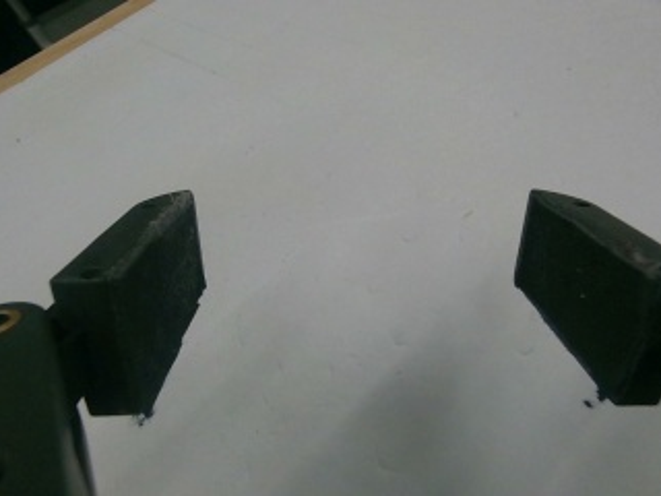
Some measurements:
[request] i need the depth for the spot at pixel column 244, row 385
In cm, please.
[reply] approx. 14.5 cm
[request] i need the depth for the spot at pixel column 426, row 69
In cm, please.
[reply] approx. 22.7 cm
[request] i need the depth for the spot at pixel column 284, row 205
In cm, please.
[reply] approx. 19.1 cm
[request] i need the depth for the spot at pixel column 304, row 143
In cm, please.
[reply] approx. 21.2 cm
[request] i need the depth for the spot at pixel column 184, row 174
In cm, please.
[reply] approx. 21.9 cm
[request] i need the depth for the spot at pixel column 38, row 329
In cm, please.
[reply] approx. 6.8 cm
